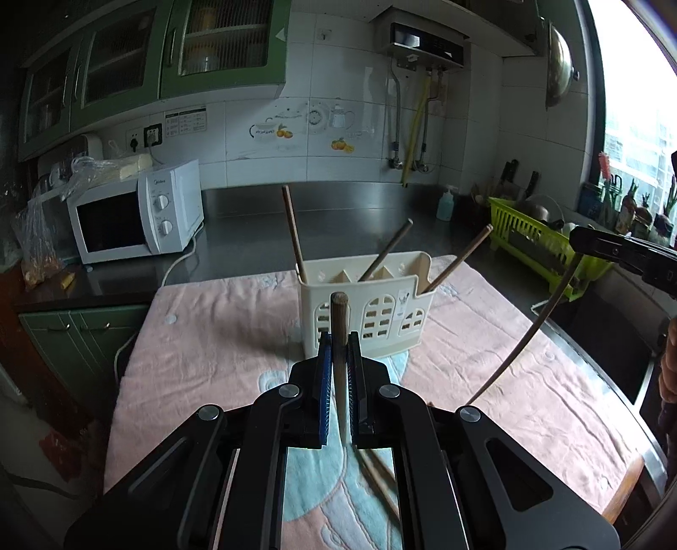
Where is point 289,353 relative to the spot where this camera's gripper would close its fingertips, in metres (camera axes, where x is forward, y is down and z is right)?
(0.250, 0.087, -0.078)

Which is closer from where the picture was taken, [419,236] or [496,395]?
[496,395]

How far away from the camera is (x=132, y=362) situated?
1.013 feet

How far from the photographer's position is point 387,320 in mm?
348

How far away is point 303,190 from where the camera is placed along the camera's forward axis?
1027mm

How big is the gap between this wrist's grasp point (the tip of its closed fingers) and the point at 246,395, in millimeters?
251

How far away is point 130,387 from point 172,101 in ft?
2.548

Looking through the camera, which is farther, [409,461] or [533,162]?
[533,162]

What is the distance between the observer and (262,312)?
460 mm

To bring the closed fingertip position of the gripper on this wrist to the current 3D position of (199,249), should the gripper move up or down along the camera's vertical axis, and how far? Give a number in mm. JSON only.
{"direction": "up", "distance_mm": 105}

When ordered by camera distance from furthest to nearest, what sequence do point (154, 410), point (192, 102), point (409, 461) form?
point (192, 102) → point (154, 410) → point (409, 461)

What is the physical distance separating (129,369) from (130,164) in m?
0.658

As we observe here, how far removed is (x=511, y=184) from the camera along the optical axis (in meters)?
0.979

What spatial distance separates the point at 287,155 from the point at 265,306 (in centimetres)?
71.9

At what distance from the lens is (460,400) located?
31.0cm

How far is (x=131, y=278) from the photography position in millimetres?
547

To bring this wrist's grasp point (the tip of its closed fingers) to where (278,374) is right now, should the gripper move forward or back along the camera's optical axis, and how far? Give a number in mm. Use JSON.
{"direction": "forward", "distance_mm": 213}

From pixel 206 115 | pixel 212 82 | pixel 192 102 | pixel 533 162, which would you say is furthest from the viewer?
pixel 533 162

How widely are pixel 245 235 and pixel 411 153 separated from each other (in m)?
0.800

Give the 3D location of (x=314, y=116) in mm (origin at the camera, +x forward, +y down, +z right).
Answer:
(900, -622, -107)

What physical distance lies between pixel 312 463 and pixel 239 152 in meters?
1.013

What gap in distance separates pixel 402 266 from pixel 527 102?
1113mm

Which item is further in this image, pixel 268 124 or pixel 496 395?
pixel 268 124

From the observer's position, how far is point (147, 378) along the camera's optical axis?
291 mm

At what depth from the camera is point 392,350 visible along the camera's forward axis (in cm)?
38.7

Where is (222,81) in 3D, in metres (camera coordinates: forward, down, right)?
(0.501, -0.510, -0.314)

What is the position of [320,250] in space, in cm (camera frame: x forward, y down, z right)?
(72.8, -6.3, -5.9)
